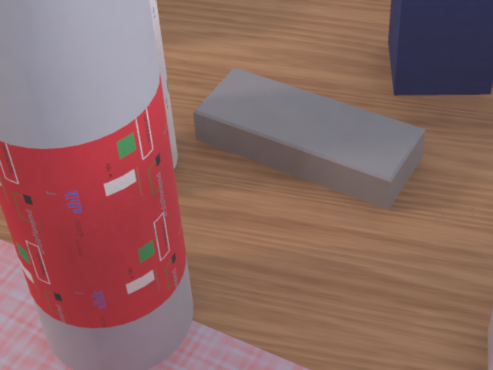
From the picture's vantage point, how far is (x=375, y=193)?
510 mm

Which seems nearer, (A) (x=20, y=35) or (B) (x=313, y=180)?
(A) (x=20, y=35)

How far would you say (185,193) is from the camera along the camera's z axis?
0.53 meters

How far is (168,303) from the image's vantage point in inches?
16.88

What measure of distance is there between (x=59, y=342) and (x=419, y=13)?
10.90 inches

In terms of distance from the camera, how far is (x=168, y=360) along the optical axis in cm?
45.0

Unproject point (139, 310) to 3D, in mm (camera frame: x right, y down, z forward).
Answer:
(-48, 56, 415)

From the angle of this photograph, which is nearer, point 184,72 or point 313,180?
point 313,180

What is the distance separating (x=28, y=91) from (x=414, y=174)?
276mm

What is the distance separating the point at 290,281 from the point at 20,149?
0.19 metres

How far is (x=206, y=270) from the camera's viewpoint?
491 mm

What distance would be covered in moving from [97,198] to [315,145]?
7.41 inches

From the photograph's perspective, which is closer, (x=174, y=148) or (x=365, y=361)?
(x=365, y=361)

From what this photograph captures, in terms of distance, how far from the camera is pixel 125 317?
415 millimetres

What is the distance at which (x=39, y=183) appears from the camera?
13.87 inches

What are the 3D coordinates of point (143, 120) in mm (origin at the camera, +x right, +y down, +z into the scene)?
(-39, -25, 354)

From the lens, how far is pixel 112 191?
361 mm

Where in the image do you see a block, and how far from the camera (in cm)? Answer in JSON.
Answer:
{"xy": [310, 136], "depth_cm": 52.5}
